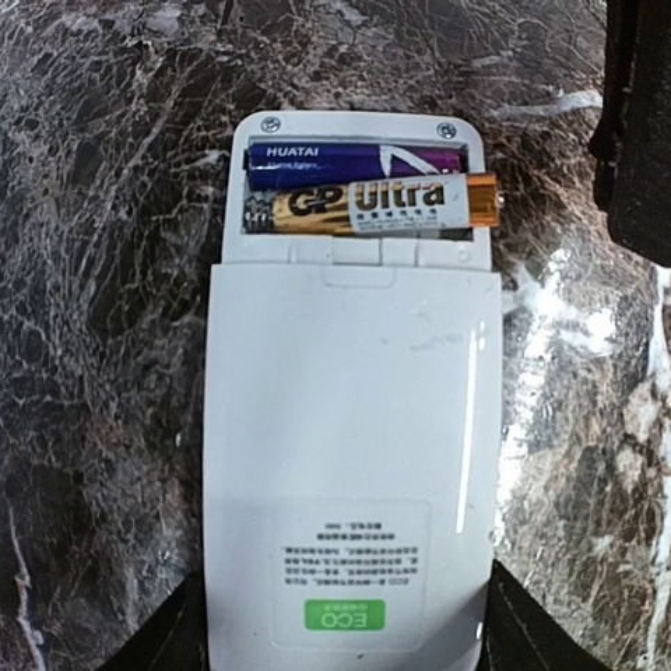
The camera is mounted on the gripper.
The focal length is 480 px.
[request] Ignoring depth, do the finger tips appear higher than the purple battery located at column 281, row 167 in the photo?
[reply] no
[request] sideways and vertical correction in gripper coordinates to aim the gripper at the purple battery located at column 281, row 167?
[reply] left by 1 in, up by 3 in
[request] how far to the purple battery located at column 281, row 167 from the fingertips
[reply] 3 in
